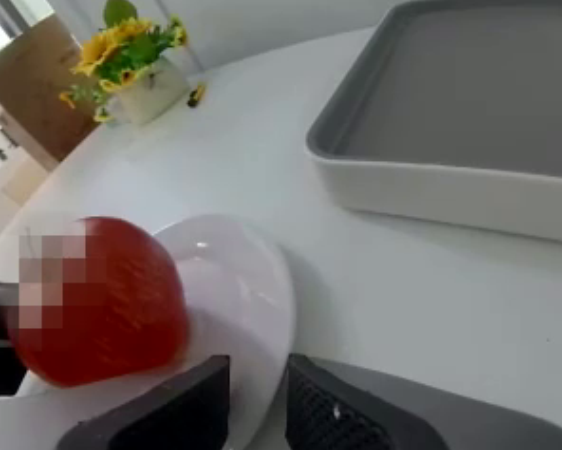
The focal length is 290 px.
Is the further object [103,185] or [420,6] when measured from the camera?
[103,185]

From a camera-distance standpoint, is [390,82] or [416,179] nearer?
[416,179]

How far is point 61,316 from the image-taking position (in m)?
0.102

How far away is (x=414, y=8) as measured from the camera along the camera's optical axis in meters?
0.238

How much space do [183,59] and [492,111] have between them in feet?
2.316

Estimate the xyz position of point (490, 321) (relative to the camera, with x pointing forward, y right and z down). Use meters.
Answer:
(0.089, 0.075, 0.034)

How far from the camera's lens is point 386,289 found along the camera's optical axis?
0.115m

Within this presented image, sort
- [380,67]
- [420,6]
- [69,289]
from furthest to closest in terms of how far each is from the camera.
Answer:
[420,6]
[380,67]
[69,289]

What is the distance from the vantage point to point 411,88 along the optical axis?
0.173m

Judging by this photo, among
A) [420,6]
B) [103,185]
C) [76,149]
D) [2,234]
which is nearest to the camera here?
[420,6]

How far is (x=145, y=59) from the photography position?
0.365 m

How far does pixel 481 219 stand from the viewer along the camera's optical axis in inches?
4.19

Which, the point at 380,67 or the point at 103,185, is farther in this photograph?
the point at 103,185

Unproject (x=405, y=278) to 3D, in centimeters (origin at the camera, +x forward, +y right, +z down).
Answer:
(11.4, 5.1, 2.2)

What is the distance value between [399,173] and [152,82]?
41.3cm

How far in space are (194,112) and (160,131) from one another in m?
0.060

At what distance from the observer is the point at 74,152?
2.105 ft

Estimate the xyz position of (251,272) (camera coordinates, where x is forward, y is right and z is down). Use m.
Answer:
(0.141, -0.014, 0.024)

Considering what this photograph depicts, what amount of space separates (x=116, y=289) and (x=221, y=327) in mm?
52

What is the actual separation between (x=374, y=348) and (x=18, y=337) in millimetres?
143

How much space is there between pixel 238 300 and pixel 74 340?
3.10 inches

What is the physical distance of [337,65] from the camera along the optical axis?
0.281 m

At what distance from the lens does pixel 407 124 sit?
0.154m
